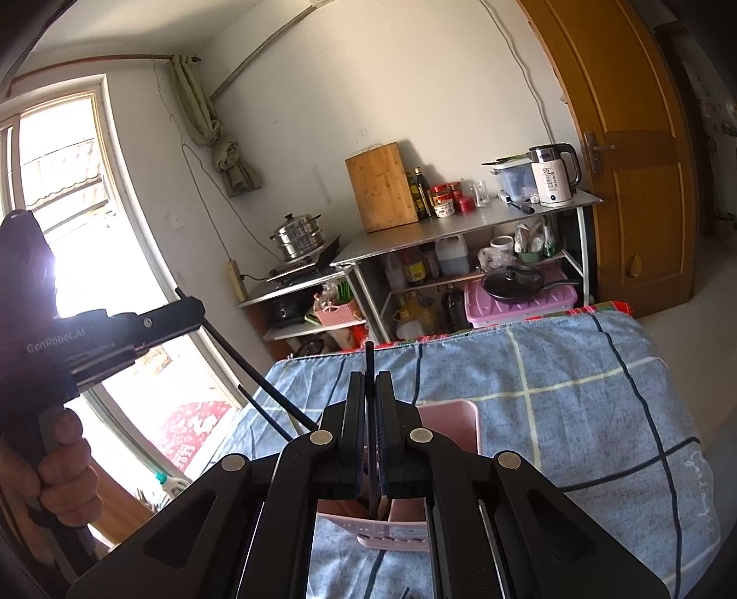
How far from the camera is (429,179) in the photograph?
1.371m

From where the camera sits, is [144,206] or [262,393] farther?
[144,206]

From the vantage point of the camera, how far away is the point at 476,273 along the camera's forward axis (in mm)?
1407

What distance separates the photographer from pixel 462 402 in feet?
0.712

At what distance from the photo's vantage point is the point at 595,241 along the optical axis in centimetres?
96.7

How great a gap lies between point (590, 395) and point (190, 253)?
162.3 centimetres

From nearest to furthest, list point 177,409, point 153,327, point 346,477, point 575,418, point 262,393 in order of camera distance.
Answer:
1. point 346,477
2. point 153,327
3. point 575,418
4. point 262,393
5. point 177,409

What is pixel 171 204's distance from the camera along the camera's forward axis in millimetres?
1155

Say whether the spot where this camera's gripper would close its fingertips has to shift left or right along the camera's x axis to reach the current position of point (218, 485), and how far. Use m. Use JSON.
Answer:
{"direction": "left", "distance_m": 0.038}

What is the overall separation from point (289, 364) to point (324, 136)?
133.4 centimetres

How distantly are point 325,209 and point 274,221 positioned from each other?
376mm

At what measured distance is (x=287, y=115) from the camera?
53.39 inches

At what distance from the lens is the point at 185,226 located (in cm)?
123.6

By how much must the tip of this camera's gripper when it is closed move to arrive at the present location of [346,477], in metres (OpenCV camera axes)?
(-0.006, 0.006, -0.066)

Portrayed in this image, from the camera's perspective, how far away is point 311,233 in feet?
4.637

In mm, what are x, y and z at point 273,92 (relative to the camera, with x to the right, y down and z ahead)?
(-568, -1321, 1282)

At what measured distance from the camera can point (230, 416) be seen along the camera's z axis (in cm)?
160.0

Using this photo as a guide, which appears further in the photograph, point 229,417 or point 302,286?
point 229,417

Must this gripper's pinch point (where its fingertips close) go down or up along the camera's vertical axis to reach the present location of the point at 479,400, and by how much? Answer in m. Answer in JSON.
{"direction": "down", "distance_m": 0.093}

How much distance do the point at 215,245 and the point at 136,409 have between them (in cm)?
254.6

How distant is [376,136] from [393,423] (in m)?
1.571

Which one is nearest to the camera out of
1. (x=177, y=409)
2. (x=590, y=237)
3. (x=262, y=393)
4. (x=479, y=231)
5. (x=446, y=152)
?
(x=262, y=393)

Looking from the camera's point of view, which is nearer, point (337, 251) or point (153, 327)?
point (153, 327)

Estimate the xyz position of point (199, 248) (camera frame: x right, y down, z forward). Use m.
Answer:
(-0.898, -0.328, 1.308)

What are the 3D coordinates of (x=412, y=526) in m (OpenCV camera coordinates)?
(0.035, 0.168, 0.170)

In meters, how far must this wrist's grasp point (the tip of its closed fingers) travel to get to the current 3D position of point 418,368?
0.361

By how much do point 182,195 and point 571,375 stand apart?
5.662 feet
